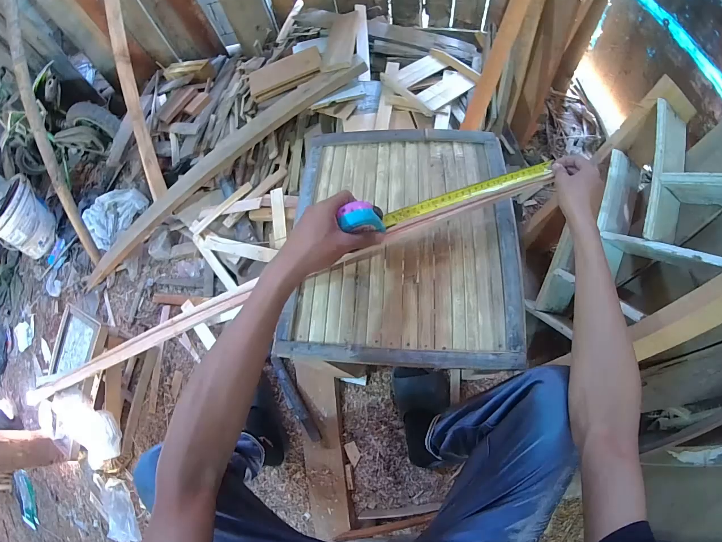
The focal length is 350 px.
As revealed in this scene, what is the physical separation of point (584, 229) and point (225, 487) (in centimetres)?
55.5

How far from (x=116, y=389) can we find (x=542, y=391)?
3.146ft

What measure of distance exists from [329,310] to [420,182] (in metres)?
0.249

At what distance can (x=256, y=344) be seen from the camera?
315mm

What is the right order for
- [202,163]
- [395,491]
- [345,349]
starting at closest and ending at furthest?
1. [345,349]
2. [395,491]
3. [202,163]

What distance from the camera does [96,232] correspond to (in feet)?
3.654

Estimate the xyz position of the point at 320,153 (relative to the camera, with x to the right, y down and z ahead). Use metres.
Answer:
(-0.072, -0.209, 0.593)

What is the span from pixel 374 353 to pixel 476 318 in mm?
144

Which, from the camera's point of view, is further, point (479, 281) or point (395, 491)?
point (395, 491)

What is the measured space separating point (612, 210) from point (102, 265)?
150.2 centimetres

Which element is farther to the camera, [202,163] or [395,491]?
[202,163]

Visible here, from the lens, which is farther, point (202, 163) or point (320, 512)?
point (202, 163)

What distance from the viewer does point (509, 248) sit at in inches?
18.46

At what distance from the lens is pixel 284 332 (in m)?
0.471

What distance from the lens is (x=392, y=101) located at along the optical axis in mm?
871

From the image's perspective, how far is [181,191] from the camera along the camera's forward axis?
36.66 inches

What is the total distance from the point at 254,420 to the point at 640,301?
2.833 ft

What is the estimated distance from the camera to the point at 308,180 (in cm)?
56.6

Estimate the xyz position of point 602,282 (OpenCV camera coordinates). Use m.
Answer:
(0.259, 0.010, 0.308)

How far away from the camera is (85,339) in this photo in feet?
2.230

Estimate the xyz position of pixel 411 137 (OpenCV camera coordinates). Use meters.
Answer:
(0.087, -0.235, 0.576)

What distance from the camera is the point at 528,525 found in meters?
0.292

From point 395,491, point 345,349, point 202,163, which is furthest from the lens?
point 202,163
